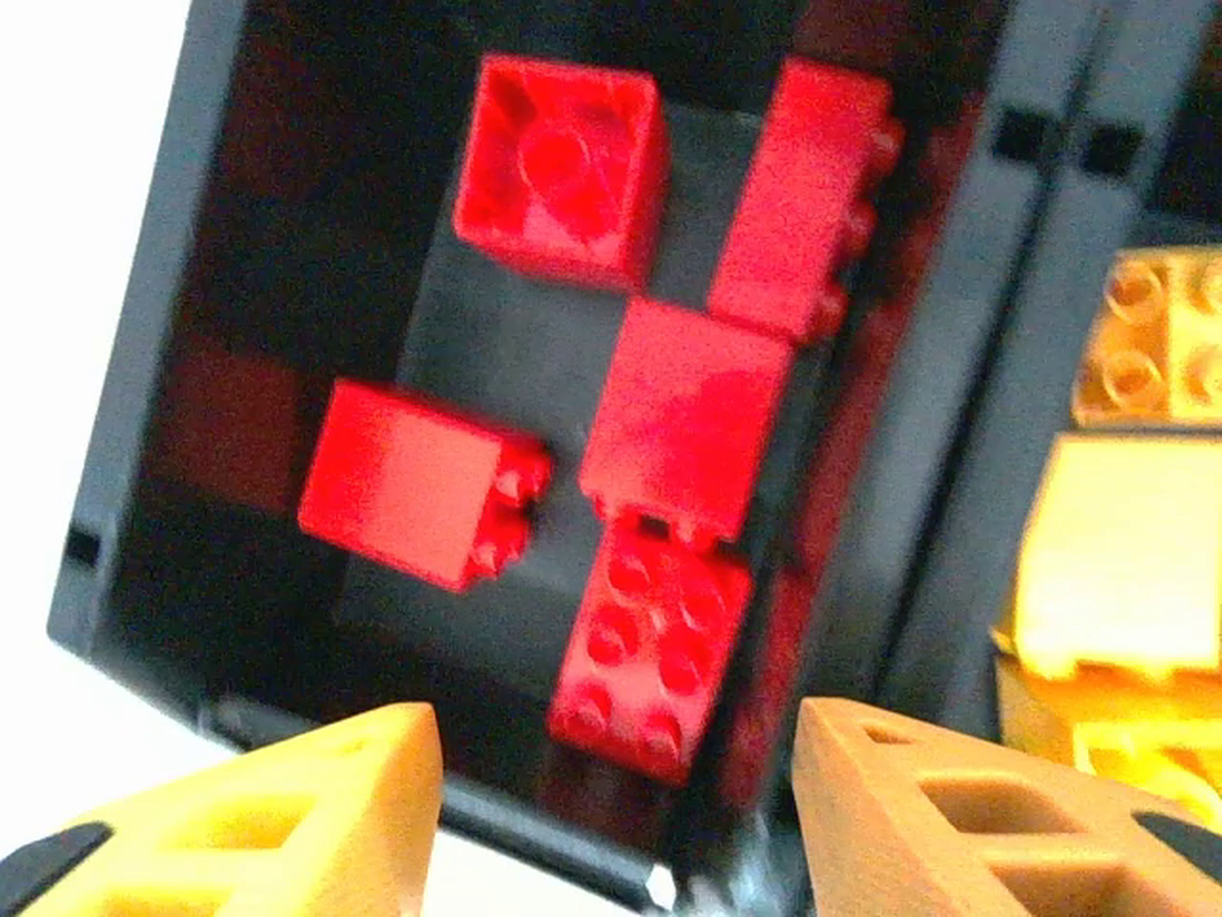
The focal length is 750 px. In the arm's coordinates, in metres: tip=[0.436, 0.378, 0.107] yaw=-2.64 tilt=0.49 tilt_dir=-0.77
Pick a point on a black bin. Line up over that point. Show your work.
Black bin: pixel (134, 383)
Spot straight below the gripper: (660, 631)
Error right in the picture ≈ -0.075 m
Error up in the picture ≈ 0.048 m
Picture right, in the arm's axes = (cos(yaw), sin(yaw)) = (cos(-2.64), sin(-2.64)) = (-0.877, -0.481)
Picture up, in the arm's axes = (-sin(yaw), cos(yaw)) = (0.481, -0.877)
Move = error right × picture right + error up × picture up = -0.075 × (-0.877, -0.481) + 0.048 × (0.481, -0.877) = (0.089, -0.006) m
Target = tip + move = (0.436, 0.378) + (0.089, -0.006) = (0.525, 0.372) m
Distance to move = √(0.089² + (-0.006)²) = 0.089 m
Lined up to begin with (within 0.02 m)? 0.089 ≥ 0.02, so no
